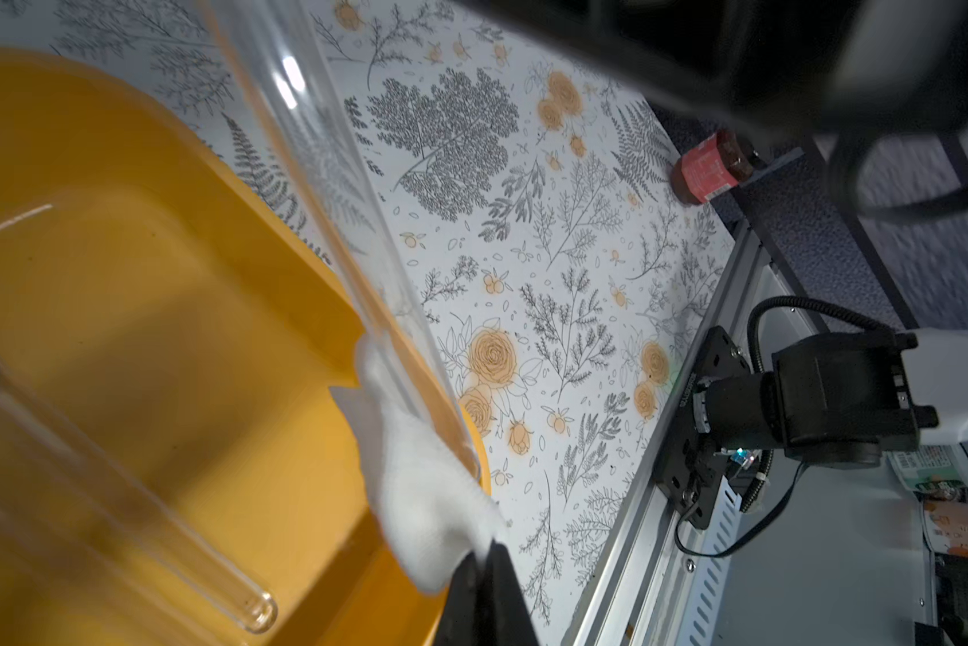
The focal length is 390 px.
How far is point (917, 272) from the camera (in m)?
0.472
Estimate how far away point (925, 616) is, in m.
0.539
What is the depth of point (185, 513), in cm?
16.9
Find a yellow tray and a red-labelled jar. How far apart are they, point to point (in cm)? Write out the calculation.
Yellow tray: at (107, 256), depth ~ 17.4 cm
Red-labelled jar: at (722, 161), depth ~ 40.6 cm
Difference in the image plane ~ 44.7 cm
Depth difference = 40.6 - 17.4 = 23.2 cm
Total distance = sqrt(difference in the image plane**2 + depth difference**2) = sqrt(44.7**2 + 23.2**2) = 50.4 cm
